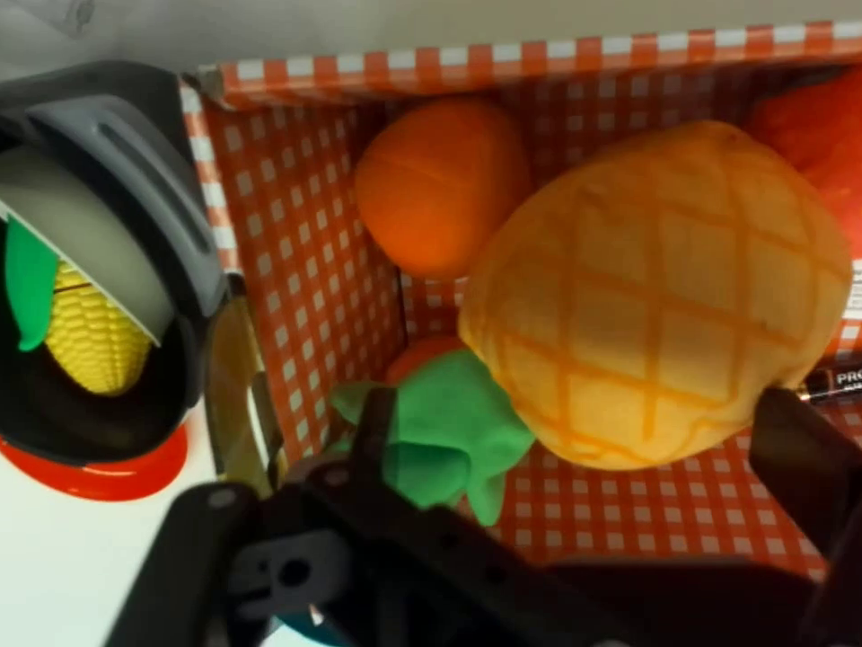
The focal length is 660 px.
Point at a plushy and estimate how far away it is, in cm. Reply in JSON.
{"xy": [660, 281], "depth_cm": 14.6}
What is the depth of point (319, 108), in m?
0.18
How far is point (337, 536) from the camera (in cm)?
10.8
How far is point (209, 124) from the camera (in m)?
0.14
